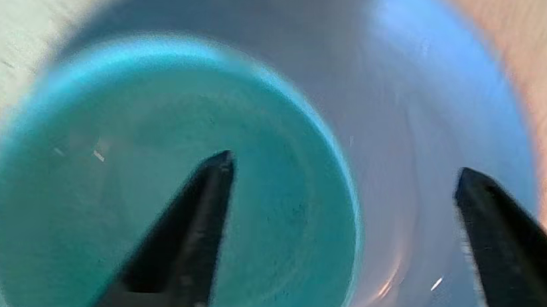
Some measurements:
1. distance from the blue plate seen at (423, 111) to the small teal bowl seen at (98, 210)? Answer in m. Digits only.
0.142
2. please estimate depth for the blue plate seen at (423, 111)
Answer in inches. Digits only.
7.2
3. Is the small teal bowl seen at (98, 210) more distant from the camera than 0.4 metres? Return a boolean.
false
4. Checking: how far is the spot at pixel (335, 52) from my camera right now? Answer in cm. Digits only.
18.2
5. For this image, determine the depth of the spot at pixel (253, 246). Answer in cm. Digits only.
18.4
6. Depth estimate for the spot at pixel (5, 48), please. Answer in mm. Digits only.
195
